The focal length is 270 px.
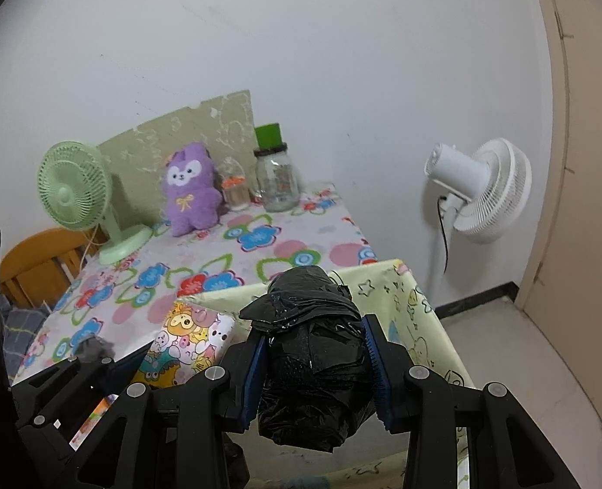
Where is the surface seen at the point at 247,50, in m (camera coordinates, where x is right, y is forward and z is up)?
(-0.137, 0.515, 0.470)

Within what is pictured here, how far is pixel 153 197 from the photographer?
2.196 ft

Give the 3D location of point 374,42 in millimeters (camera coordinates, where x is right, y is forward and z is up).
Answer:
(177, 521, 519)

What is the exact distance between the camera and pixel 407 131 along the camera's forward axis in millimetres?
649

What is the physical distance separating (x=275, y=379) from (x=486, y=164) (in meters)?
0.687

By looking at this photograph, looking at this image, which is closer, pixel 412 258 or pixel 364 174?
pixel 364 174

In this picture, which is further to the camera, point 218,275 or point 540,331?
point 540,331

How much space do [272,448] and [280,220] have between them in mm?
434

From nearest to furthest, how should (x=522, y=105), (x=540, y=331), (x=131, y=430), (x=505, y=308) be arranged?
(x=131, y=430), (x=522, y=105), (x=540, y=331), (x=505, y=308)

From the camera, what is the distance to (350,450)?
0.519ft

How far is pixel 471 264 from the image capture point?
91.0 centimetres

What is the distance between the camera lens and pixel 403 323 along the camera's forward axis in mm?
188

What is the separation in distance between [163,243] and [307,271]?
53.8 cm

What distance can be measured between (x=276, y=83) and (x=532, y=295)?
4.379 ft

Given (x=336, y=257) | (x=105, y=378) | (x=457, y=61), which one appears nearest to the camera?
(x=105, y=378)

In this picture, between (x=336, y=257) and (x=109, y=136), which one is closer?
(x=336, y=257)

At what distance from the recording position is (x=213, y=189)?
59.0 cm

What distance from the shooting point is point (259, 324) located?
0.103m

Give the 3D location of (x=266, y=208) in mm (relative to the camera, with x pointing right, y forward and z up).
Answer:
(-76, 586, 80)

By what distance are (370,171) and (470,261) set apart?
57.9cm

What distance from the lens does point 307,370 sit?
0.087 meters

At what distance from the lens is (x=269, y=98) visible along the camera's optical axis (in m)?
0.585

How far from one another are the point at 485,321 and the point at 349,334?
1.268 meters
